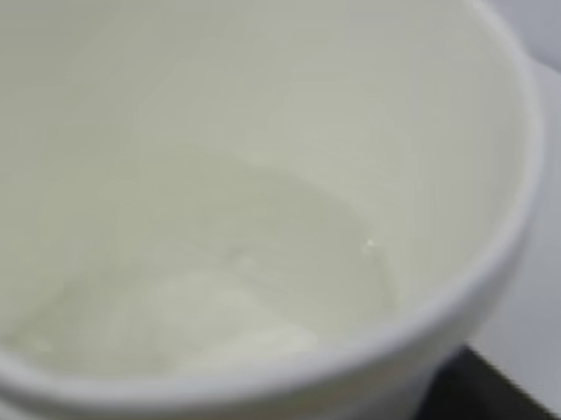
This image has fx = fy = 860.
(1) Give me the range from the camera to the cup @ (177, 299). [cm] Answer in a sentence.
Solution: Looking through the camera, the cup @ (177, 299) is about 14.3 cm away.
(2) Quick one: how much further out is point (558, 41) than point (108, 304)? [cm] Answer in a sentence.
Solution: Measured from the camera, point (558, 41) sits behind point (108, 304) by 30.3 cm.
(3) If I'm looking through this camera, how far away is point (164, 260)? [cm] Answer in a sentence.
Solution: The distance from the camera to point (164, 260) is 14.0 cm.
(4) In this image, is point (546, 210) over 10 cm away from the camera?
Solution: Yes
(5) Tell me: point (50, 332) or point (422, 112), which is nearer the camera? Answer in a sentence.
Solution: For point (50, 332) versus point (422, 112), closer to the camera is point (422, 112).
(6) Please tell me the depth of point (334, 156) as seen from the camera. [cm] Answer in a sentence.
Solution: From the lens, point (334, 156) is about 11.7 cm away.
